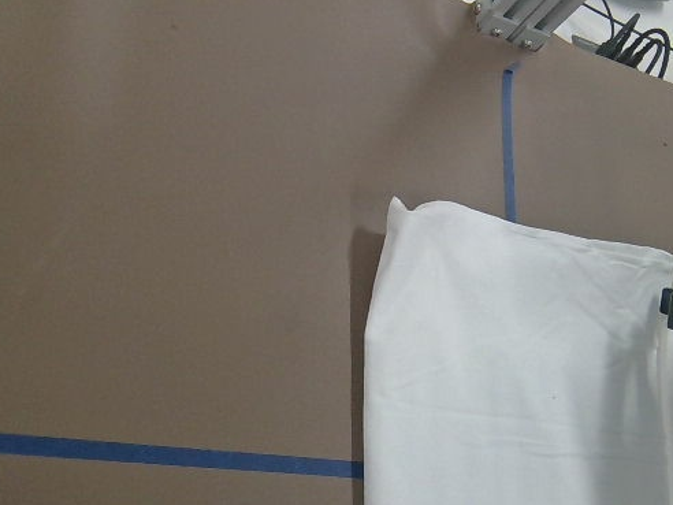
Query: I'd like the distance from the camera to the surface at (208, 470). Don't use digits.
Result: Thirty-six centimetres.
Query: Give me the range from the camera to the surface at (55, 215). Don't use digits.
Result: Thirty-seven centimetres.
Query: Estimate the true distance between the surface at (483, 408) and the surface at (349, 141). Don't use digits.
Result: Twenty-one centimetres.
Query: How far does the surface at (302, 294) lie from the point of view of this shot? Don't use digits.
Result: Forty-two centimetres.
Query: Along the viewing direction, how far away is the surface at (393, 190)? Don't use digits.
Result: Forty-seven centimetres.
